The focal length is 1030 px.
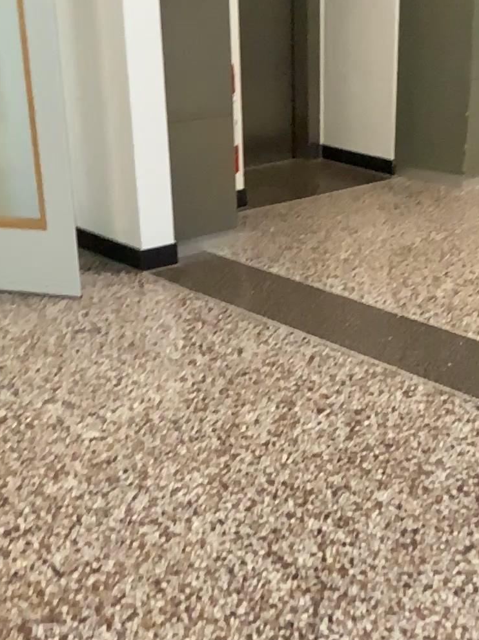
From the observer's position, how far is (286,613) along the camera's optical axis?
2.09 m

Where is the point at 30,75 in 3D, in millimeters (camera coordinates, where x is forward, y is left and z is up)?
(3759, 742, 867)

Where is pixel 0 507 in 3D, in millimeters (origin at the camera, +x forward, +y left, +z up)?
(2547, 585, -460)

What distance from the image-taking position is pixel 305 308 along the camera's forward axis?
387 centimetres

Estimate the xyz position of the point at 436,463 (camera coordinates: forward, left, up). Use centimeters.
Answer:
(267, -52, -38)

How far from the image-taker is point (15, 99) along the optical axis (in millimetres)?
3805

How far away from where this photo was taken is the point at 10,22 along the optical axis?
146 inches

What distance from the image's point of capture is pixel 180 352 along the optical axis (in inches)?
138

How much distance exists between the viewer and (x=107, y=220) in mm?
4408

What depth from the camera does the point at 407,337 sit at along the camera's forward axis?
11.7ft

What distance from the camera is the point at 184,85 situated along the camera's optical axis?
436 cm

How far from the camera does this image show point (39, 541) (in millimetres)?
2393

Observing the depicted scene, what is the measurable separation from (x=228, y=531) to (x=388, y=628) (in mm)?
516
